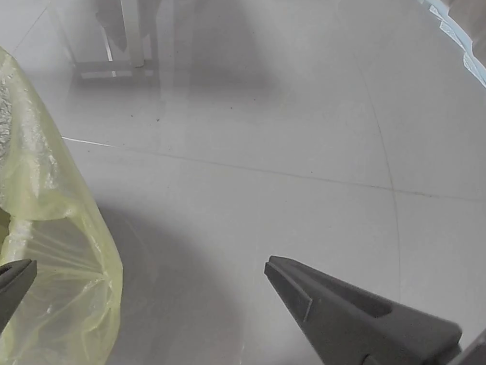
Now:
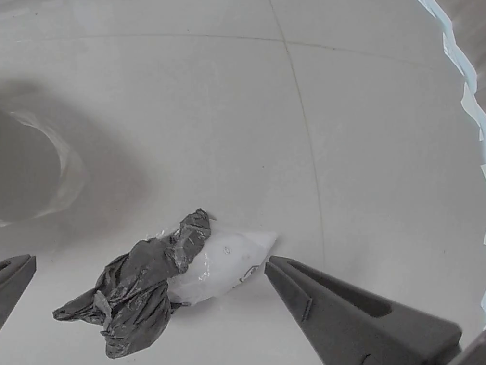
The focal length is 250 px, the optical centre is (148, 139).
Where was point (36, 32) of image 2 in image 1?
[157, 144]
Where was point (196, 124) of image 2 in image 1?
hidden
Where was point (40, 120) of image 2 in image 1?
[158, 252]
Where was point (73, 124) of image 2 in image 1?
[193, 265]
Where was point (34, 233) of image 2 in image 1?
out of view
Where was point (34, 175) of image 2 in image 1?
[145, 311]
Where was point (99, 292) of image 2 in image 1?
out of view
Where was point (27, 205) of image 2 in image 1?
[132, 339]
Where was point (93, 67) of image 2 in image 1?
[219, 203]
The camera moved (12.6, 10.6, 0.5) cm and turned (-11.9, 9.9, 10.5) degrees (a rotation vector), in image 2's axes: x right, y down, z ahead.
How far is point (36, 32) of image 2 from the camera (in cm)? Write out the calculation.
In image 1: (157, 144)
Lens distortion: too large to triangulate
Depth by eye ≈ 37.0 cm
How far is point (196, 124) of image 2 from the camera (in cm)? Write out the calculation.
In image 1: hidden, so can't triangulate
Depth by eye ≈ 32.9 cm
